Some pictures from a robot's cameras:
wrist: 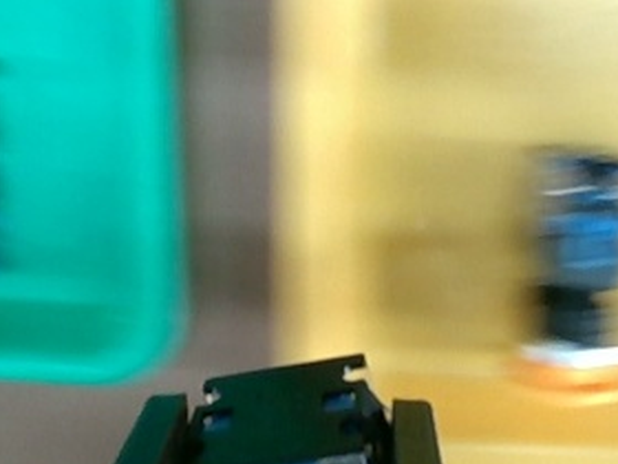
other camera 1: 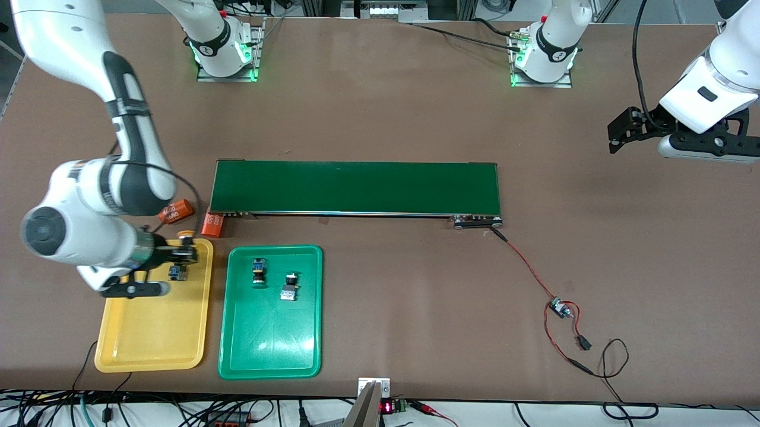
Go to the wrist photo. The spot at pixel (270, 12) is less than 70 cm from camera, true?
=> yes
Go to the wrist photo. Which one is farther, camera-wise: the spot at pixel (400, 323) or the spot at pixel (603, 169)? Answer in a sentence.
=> Out of the spot at pixel (400, 323) and the spot at pixel (603, 169), the one further from the camera is the spot at pixel (400, 323).
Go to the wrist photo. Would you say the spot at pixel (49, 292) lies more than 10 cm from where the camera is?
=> yes
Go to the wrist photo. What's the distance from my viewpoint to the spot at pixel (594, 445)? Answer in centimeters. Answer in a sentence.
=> The scene depth at the spot at pixel (594, 445) is 29.6 cm.
